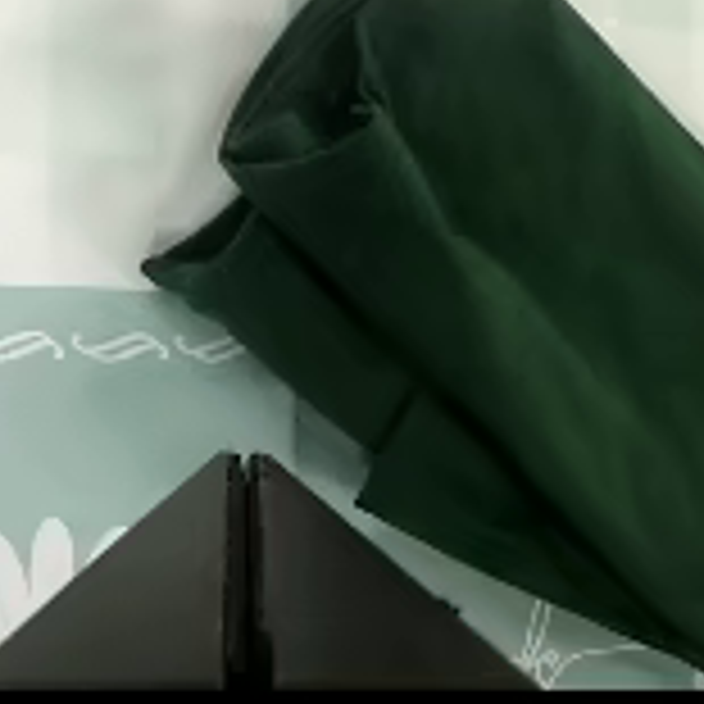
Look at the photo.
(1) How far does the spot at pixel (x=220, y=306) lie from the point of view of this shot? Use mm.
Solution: 342 mm
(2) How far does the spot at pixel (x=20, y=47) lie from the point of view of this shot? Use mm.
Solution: 329 mm
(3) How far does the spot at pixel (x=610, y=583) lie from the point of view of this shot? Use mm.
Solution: 399 mm
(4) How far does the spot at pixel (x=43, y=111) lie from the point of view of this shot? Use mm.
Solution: 331 mm
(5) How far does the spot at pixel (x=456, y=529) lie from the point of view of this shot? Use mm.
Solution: 379 mm
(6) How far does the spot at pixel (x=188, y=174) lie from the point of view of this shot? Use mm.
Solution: 352 mm
